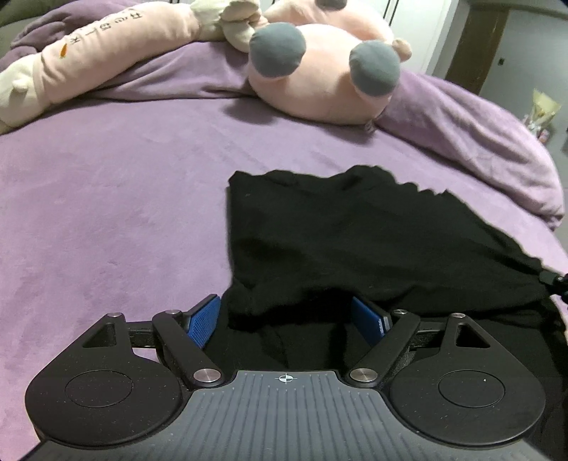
distance from camera to the purple velvety bed cover seen at (107, 199)? Reply in plain English.
From the lens, the purple velvety bed cover seen at (107, 199) is about 0.212 m away.

How far is the pink plush toy seen at (320, 82) located from the purple velvety bed cover seen at (107, 199)? Reply in plain English.
The Euclidean distance from the pink plush toy seen at (320, 82) to the purple velvety bed cover seen at (107, 199) measures 0.382 m.

checking depth order, the black cloth garment seen at (355, 241) or the pink plush toy seen at (320, 82) nearer the camera? Reply in plain English.
Of the black cloth garment seen at (355, 241) and the pink plush toy seen at (320, 82), the one in front from the camera's view is the black cloth garment.

Taking depth into account, what's the distance between the black cloth garment seen at (355, 241) and point (98, 283)? Reply in plain English.
The direct distance between the black cloth garment seen at (355, 241) and point (98, 283) works out to 0.207 m.

Say whether point (98, 283) sits closer to the lens than point (418, 381) does.
no

distance from camera to point (280, 246)? Reply in plain English.
From the viewpoint of this photo, point (280, 246) is 0.193 m away.

Which lies at the greater depth: point (164, 138) or point (81, 288)? Reply in plain English.
Comparing point (81, 288) and point (164, 138), the more distant object is point (164, 138).

point (300, 76) further than 0.2 m from cam
yes

